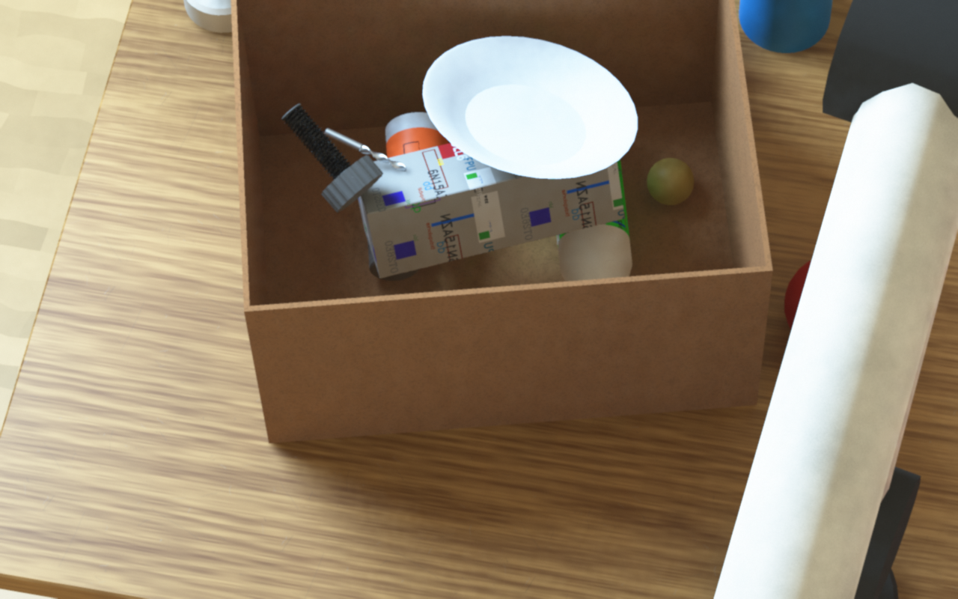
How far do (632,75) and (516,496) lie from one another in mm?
387

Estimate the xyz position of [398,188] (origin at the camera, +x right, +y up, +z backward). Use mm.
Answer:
(-64, 88, -2421)

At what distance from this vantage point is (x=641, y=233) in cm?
257.0

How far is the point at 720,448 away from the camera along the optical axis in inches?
97.32

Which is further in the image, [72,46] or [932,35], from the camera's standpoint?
[72,46]

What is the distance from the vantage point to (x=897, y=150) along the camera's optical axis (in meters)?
1.83

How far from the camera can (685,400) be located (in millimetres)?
2473

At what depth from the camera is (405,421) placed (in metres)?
2.47

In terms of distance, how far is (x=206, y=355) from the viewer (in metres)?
2.53

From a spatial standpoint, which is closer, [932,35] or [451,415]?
[932,35]

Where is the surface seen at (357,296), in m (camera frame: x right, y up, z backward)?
(-0.102, 0.002, -2.546)

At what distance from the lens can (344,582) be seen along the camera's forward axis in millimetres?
2422

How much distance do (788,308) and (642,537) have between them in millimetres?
225

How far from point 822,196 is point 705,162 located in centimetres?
10.4

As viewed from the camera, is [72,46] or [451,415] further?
[72,46]

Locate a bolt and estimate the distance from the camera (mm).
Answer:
(341, 172), 2390 mm

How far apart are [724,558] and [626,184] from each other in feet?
1.17

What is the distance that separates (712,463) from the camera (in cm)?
246.6
